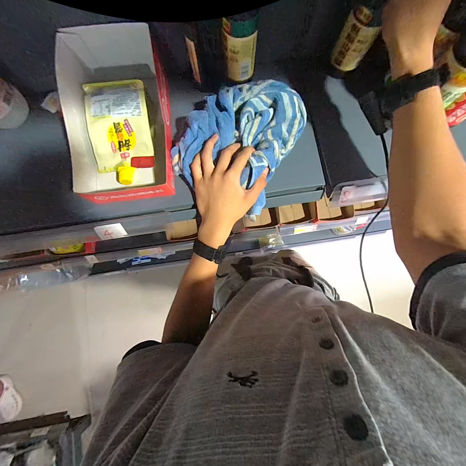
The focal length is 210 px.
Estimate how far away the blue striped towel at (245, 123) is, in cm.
38.6
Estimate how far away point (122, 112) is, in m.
0.33
